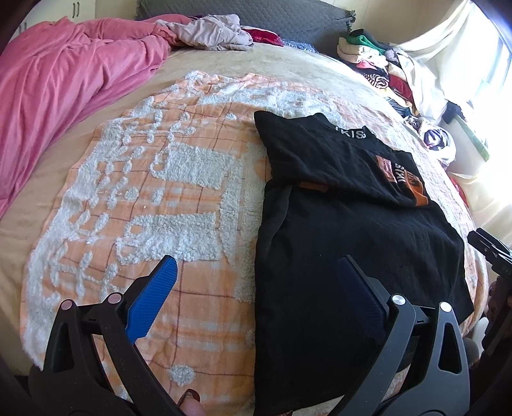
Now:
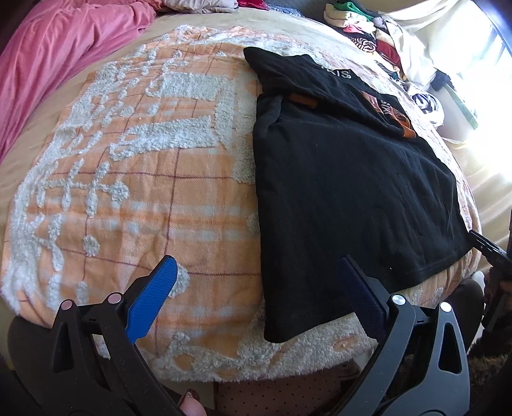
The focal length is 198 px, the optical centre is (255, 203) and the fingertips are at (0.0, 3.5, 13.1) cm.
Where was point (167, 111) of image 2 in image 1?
[172, 201]
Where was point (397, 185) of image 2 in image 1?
[399, 281]
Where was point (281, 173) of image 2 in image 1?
[279, 298]
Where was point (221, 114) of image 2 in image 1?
[226, 210]
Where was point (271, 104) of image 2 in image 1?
[278, 204]
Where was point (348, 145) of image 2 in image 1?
[353, 247]
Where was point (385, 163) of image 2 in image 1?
[389, 258]
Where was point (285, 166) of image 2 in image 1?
[284, 289]
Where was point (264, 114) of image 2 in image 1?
[269, 219]
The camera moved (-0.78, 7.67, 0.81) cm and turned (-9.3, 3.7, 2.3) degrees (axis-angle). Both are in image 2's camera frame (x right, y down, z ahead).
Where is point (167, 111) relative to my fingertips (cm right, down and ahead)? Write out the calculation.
Same point in image 1: (172, 201)
Lens distortion: too large to triangulate
Depth by eye: about 19.9 cm
Right of the camera: about -10.4 cm
Down from the camera: about -11.0 cm
From the fingertips = (right, down, depth) - fingertips = (-10.4, -11.0, 19.9) - (0.0, 3.5, 13.1) = (-10.4, -14.5, 6.8) cm
Between the fingers? no
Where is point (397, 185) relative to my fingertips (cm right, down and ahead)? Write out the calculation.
Same point in image 1: (399, 281)
Lens distortion: too large to triangulate
Depth by eye: about 19.3 cm
Right of the camera: about 17.2 cm
Down from the camera: about -2.2 cm
From the fingertips = (right, down, depth) - fingertips = (17.2, -2.2, 19.3) - (0.0, 3.5, 13.1) = (17.2, -5.7, 6.2) cm
Between the fingers? no
